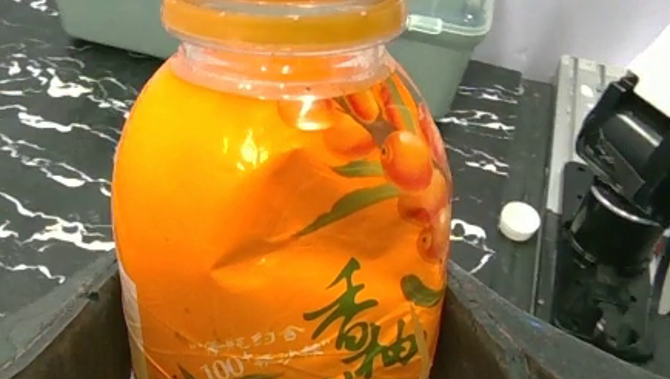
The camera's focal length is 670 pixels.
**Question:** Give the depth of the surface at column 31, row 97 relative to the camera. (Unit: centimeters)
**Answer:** Depth: 60.5 cm.

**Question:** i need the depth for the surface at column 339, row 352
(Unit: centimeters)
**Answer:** Its depth is about 11.0 cm.

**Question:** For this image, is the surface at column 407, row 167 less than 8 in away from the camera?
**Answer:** Yes

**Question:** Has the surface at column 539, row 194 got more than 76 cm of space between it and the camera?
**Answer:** No

